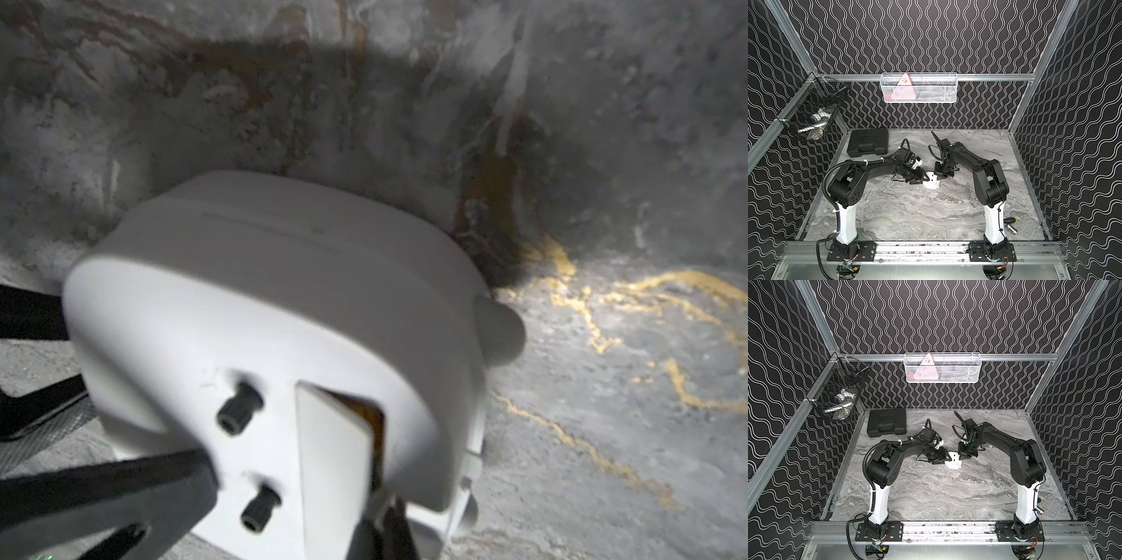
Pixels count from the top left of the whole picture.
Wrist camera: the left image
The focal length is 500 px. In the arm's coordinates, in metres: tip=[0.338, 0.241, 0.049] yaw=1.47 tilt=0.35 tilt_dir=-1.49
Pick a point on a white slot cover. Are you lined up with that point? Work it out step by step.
White slot cover: pixel (333, 471)
Going straight down, the gripper lands at: (447, 390)
Error right in the picture ~ -0.013 m
Error up in the picture ~ 0.012 m (measured parallel to the ground, though from here the point appears below the landing spot)
Picture right, in the arm's axes = (cos(yaw), sin(yaw)) = (cos(1.47), sin(1.47)) = (0.101, 0.995)
Picture up, in the arm's axes = (-sin(yaw), cos(yaw)) = (-0.995, 0.101)
Move = error right * picture right + error up * picture up = -0.013 * (0.101, 0.995) + 0.012 * (-0.995, 0.101) = (-0.013, -0.012) m
Target = tip + move = (0.338, 0.241) + (-0.013, -0.012) = (0.325, 0.229) m
Distance to move = sqrt((-0.013)**2 + (-0.012)**2) = 0.018 m
Lined up (within 0.02 m)? 0.018 < 0.02, so yes
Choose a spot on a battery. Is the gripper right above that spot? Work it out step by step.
Battery: pixel (370, 423)
Going straight down, the gripper lands at: (447, 390)
Error right in the picture ~ -0.006 m
Error up in the picture ~ 0.027 m (measured parallel to the ground, though from here the point appears below the landing spot)
Picture right, in the arm's axes = (cos(yaw), sin(yaw)) = (cos(1.47), sin(1.47)) = (0.101, 0.995)
Picture up, in the arm's axes = (-sin(yaw), cos(yaw)) = (-0.995, 0.101)
Move = error right * picture right + error up * picture up = -0.006 * (0.101, 0.995) + 0.027 * (-0.995, 0.101) = (-0.027, -0.003) m
Target = tip + move = (0.338, 0.241) + (-0.027, -0.003) = (0.311, 0.238) m
Distance to move = sqrt((-0.027)**2 + (-0.003)**2) = 0.027 m
Lined up (within 0.02 m)? 0.027 >= 0.02, so no
